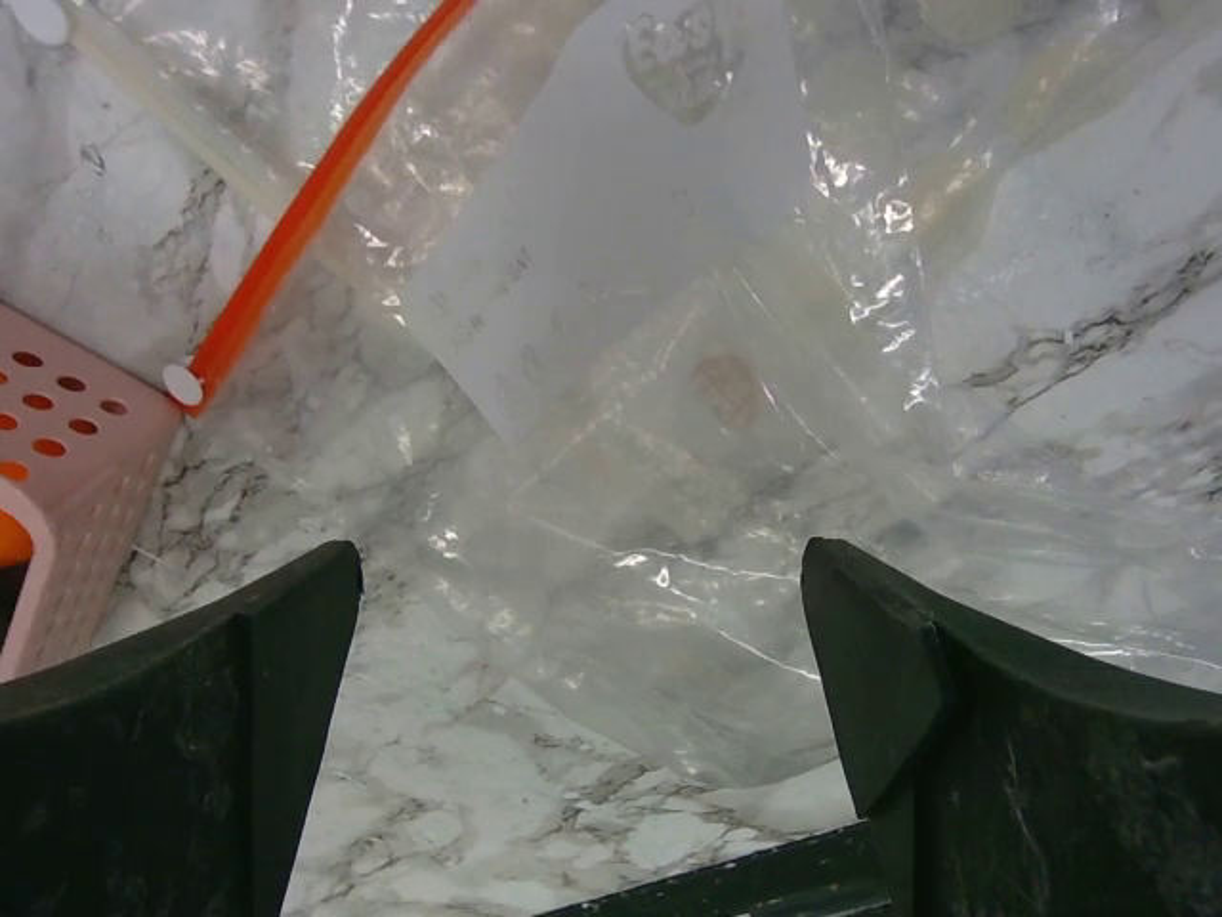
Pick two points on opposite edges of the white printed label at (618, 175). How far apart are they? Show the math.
Physical span ~ 14.7 cm
Opposite edges: (421, 336), (790, 36)
Apparent span = sqrt((790 - 421)**2 + (336 - 36)**2) = 476 px
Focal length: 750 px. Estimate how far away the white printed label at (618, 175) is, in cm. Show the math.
Distance from the camera = focal length * physical span / apparent span = 750 * 14.7 / 476 = 23.2 cm
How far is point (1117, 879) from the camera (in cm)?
6.4
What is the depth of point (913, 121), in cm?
21.5
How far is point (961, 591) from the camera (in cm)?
29.8
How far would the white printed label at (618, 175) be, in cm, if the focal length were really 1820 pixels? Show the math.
Distance from the camera = focal length * physical span / apparent span = 1820 * 14.7 / 476 = 56.2 cm
